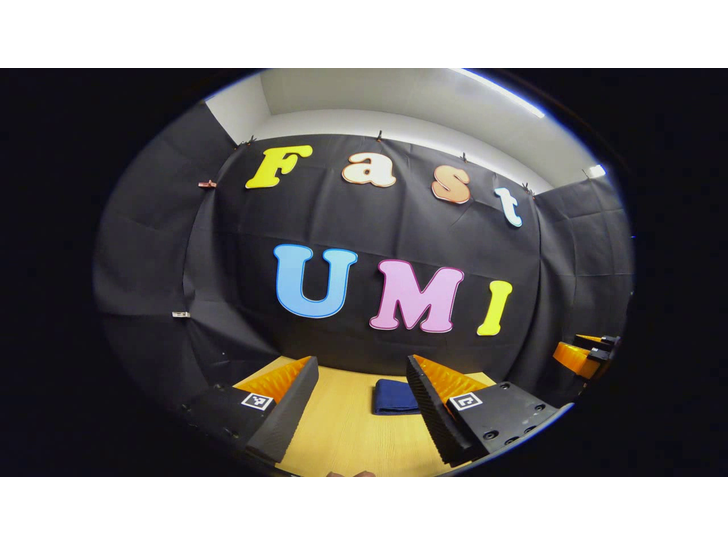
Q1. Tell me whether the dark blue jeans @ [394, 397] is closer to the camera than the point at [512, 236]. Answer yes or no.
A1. yes

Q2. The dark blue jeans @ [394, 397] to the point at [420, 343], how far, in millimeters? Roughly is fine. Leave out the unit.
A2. 273

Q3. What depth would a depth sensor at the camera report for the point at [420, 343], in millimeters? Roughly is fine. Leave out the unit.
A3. 672

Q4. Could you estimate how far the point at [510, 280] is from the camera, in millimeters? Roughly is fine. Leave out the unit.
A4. 645

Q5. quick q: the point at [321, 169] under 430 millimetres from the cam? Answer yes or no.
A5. no

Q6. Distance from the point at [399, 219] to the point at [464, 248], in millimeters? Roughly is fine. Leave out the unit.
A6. 301

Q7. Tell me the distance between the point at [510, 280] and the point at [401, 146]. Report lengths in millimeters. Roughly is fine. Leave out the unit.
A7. 918

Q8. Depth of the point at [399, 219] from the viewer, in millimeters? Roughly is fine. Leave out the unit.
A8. 662

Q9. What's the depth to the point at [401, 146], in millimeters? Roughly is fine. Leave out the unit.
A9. 683

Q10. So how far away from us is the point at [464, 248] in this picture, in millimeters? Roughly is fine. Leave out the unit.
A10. 655

